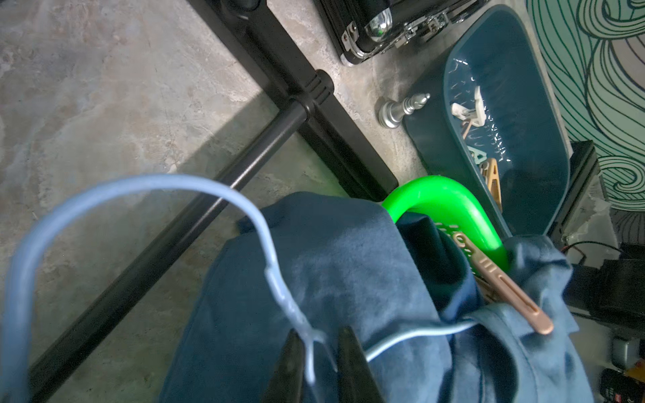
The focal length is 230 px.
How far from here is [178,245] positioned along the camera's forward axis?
15.6 centimetres

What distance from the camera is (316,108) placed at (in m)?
0.19

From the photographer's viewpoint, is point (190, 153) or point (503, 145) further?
point (503, 145)

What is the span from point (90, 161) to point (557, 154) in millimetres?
504

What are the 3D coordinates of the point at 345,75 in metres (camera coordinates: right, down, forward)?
(0.029, -0.131, 0.241)

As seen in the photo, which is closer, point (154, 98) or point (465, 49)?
point (154, 98)

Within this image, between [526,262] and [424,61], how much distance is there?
0.24 metres

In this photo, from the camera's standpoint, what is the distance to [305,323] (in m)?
0.10

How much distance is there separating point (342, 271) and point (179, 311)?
0.15 m

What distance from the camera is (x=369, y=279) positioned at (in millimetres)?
121

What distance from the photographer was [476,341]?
5.39 inches

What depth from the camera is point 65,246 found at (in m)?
0.16

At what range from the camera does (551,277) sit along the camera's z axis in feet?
0.55

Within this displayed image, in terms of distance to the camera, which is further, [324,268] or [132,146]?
[132,146]

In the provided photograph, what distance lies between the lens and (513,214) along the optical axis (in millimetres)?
319

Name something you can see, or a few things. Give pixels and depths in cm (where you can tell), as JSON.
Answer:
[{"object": "tan clothespin", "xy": [506, 289], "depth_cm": 16.0}, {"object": "hanger", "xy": [139, 183]}, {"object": "blue t-shirt", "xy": [349, 272], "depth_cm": 12.2}, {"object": "green basket", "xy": [443, 195], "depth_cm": 16.9}]

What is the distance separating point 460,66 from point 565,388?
12.71 inches

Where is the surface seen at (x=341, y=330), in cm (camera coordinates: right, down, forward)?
(0.9, 4.5, 8.6)
